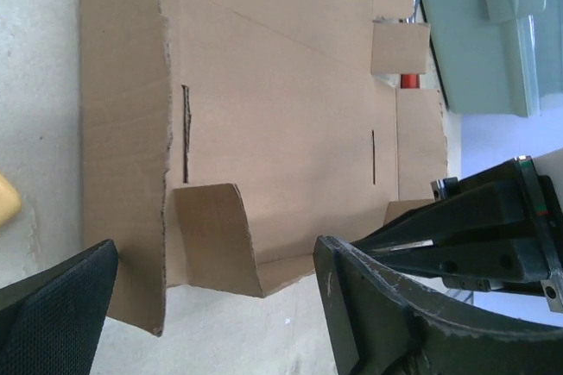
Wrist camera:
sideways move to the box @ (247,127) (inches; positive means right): 0.5
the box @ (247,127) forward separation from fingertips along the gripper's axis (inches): 5.1
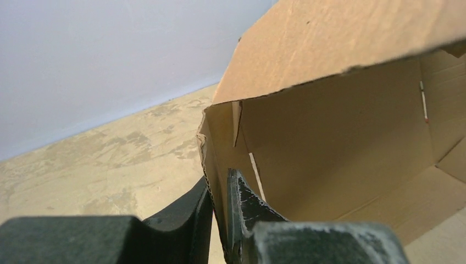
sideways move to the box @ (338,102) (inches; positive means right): 4.2
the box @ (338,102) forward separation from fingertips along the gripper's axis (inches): 3.7
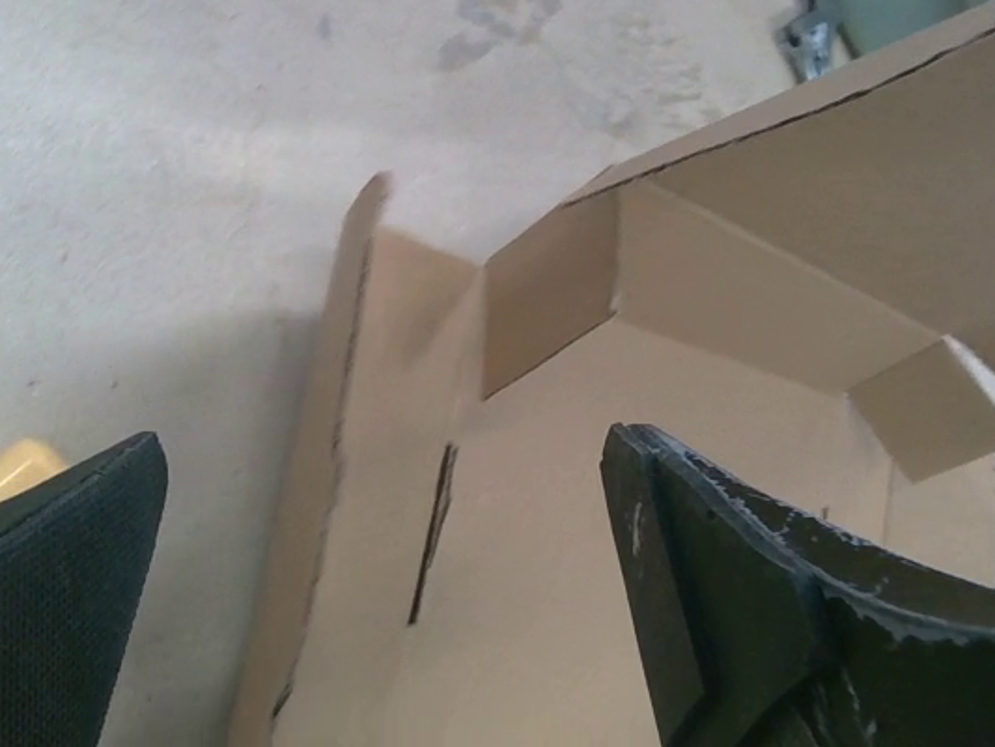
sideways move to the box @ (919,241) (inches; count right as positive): 7.0
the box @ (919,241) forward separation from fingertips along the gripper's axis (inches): 4.8
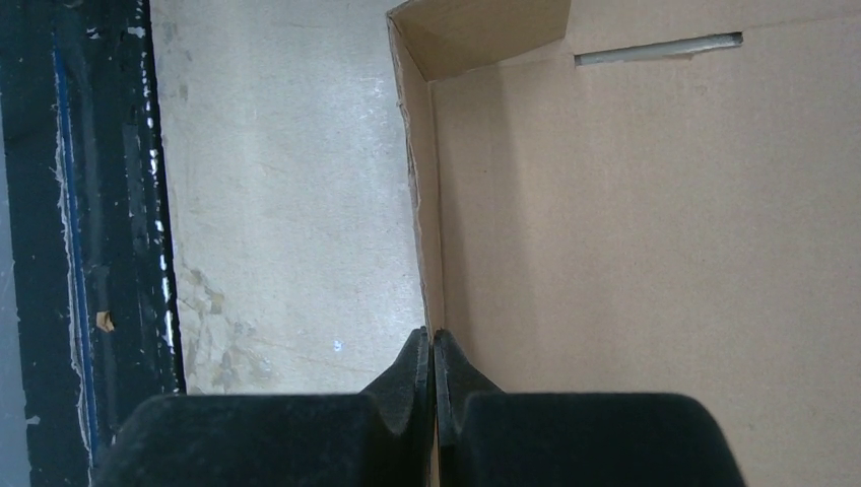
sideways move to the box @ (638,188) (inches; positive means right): 3.2
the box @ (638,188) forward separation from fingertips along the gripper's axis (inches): 2.1
